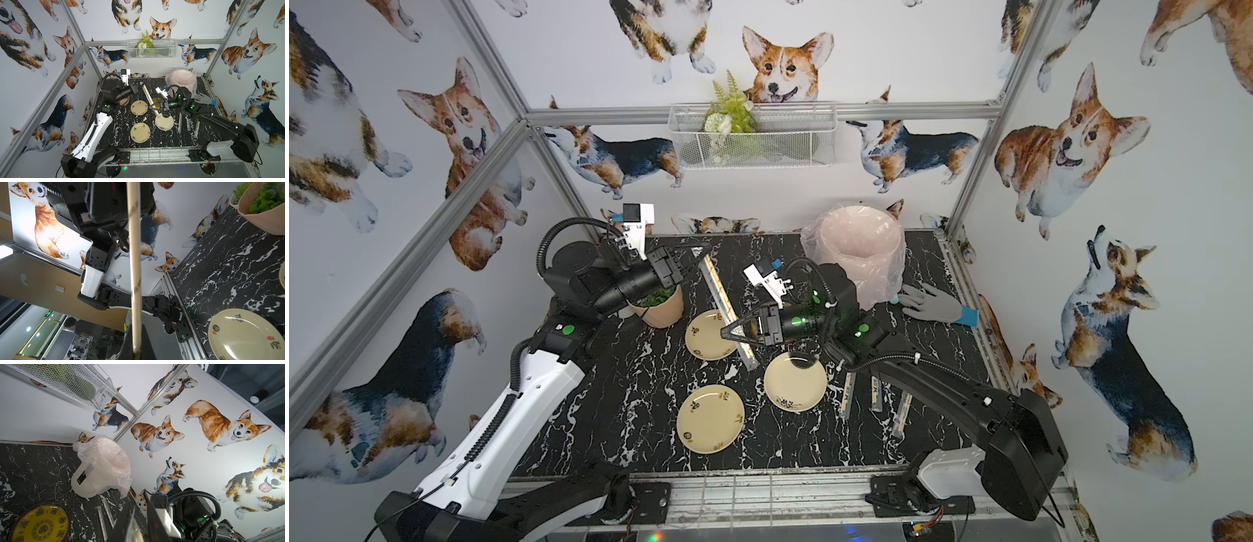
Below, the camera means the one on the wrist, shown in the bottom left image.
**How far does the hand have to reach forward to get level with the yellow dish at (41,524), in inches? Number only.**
4.9

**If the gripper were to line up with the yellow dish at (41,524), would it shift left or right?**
left

